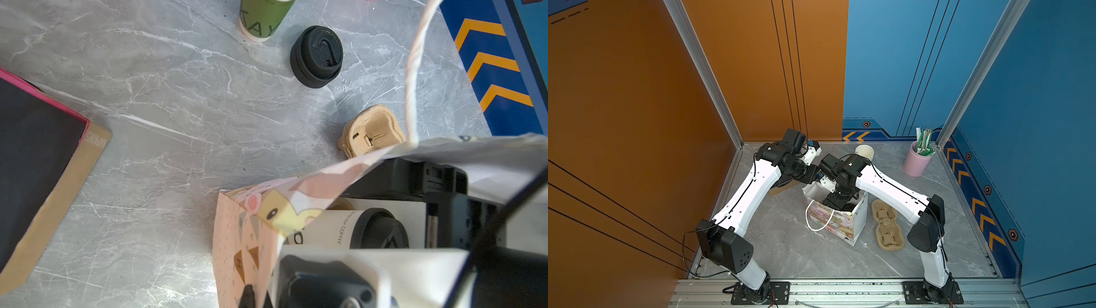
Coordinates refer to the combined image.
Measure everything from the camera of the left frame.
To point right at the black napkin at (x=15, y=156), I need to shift 26.3 centimetres to the left and 0.5 centimetres up.
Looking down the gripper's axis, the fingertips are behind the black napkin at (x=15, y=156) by 15.0 centimetres.
